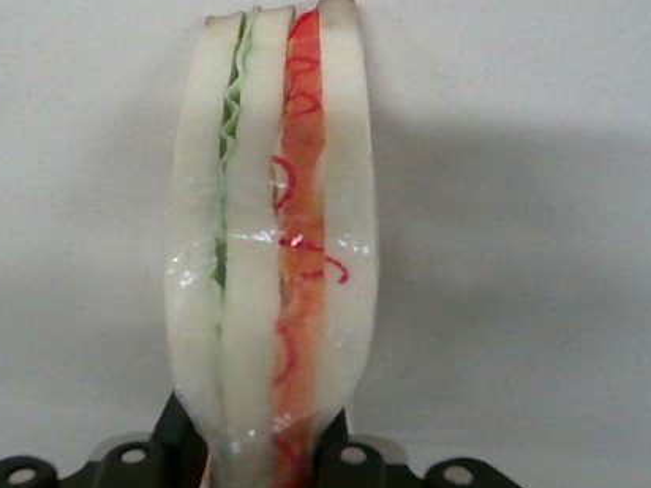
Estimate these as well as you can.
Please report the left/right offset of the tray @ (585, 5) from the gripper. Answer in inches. 4in to the right
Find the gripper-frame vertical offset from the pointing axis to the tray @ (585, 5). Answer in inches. 4in up
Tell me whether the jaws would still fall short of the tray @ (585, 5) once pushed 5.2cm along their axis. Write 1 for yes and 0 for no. 0
